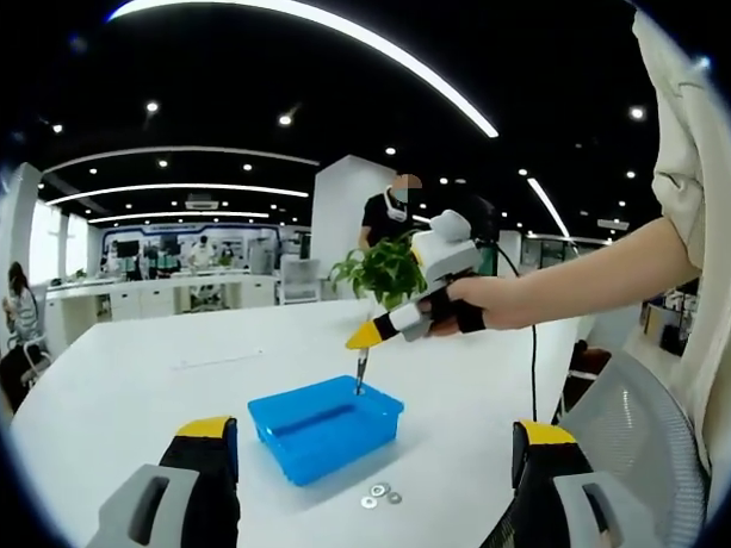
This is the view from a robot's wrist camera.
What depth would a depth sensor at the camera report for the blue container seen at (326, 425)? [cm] 29.8 cm
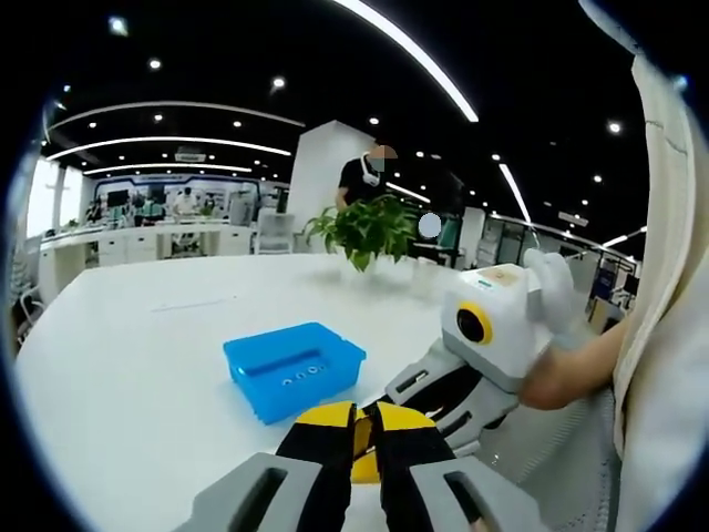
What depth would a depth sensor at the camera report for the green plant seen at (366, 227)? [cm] 72.8 cm
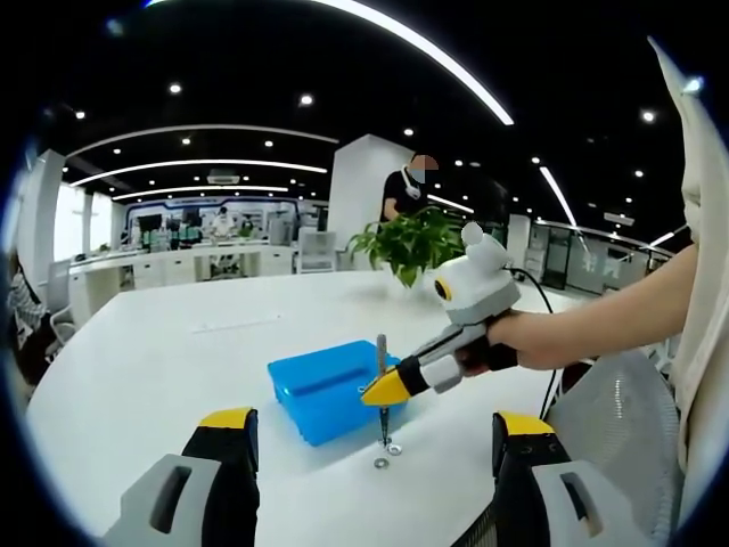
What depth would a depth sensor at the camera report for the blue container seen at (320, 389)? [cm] 32.2 cm
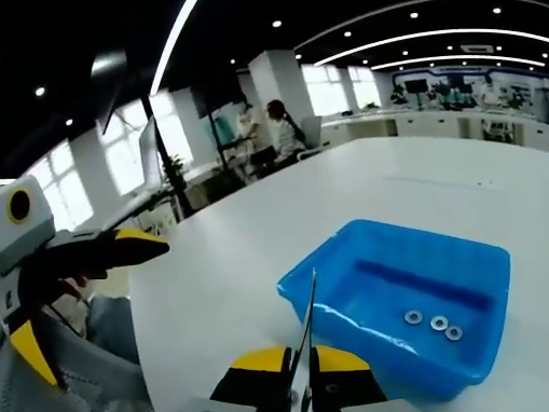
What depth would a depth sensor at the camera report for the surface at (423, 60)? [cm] 402.0 cm
